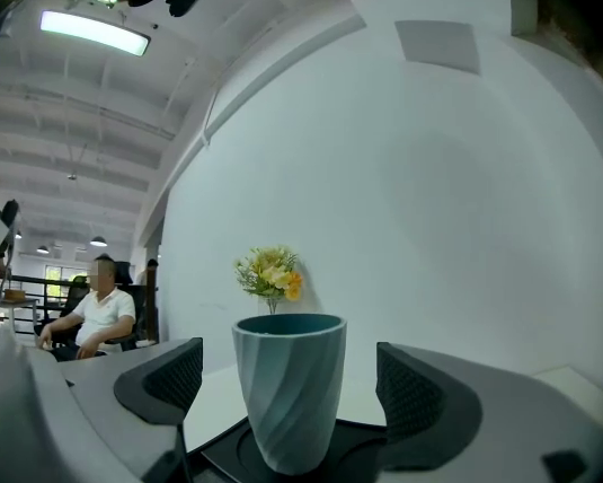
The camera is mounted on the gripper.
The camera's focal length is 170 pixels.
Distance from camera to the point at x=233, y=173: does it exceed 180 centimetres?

Nope

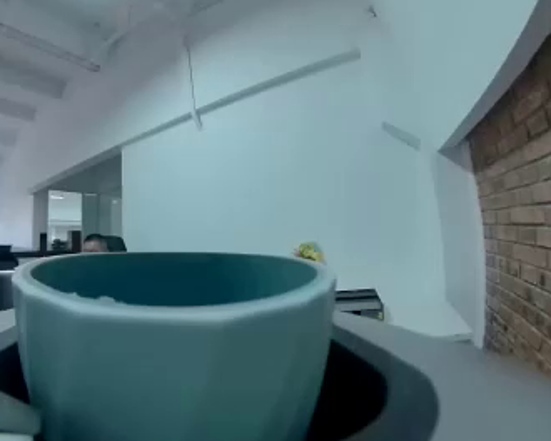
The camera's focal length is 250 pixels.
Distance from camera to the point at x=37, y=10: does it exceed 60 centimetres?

Yep

